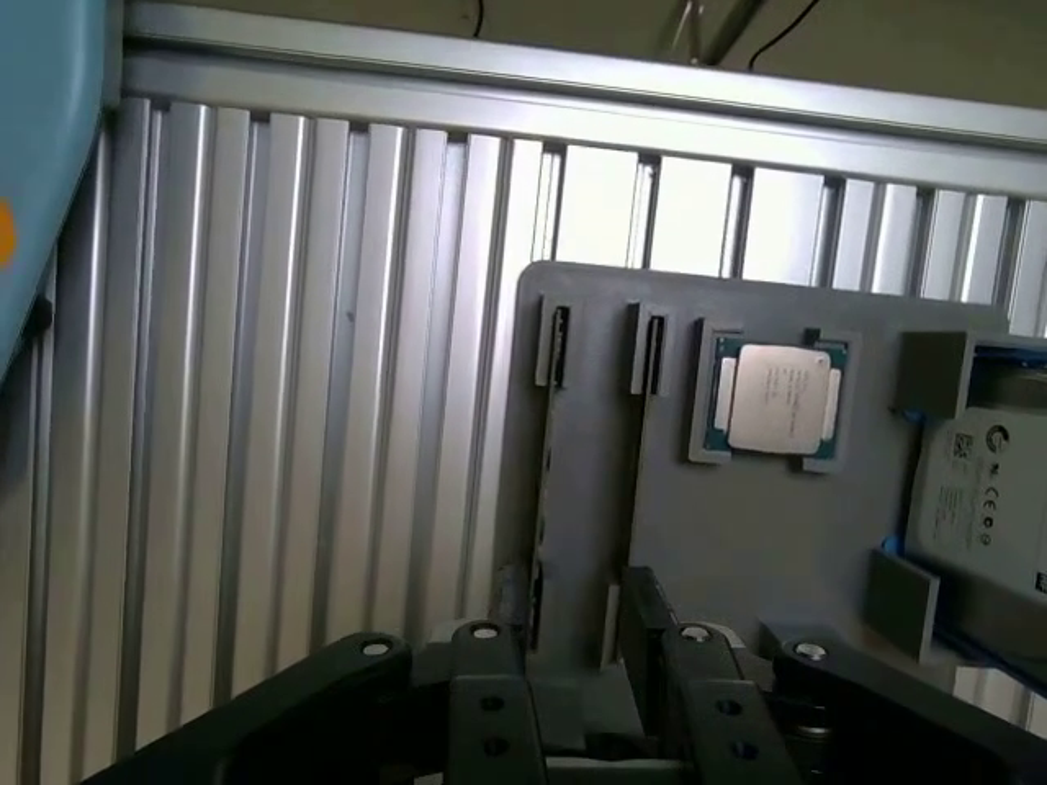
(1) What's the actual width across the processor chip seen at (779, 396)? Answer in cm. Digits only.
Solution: 3.9
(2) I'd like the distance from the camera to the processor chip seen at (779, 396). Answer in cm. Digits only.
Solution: 25.4
